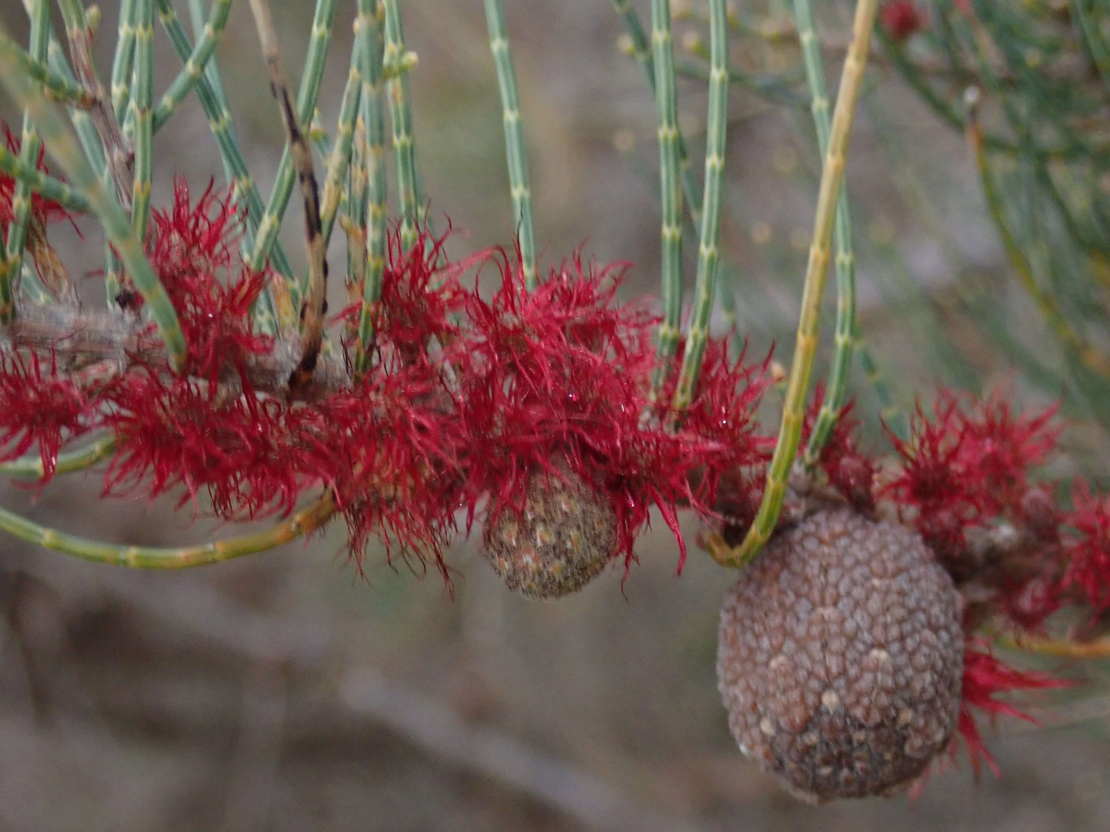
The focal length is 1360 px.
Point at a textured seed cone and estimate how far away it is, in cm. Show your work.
Pixel: (842, 658)
Edge pixels: (839, 796), (844, 507)
Size in pixels = √((844 - 839)² + (796 - 507)²) = 289 px
Real size ≈ 2.2 cm
Depth = focal length × real size / size in pixels = 1360 × 2.2 / 289 = 10.4 cm
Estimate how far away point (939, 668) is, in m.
0.104
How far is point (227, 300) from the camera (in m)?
0.094
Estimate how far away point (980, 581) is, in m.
0.118
